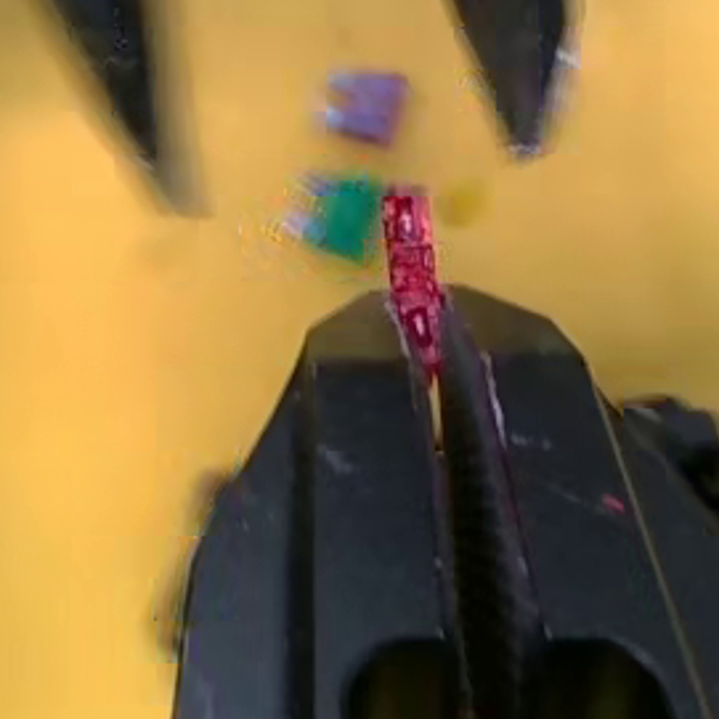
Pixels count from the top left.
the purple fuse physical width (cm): 1.8
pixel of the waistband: no waistband in this image
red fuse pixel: (412,279)
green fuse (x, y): (338,213)
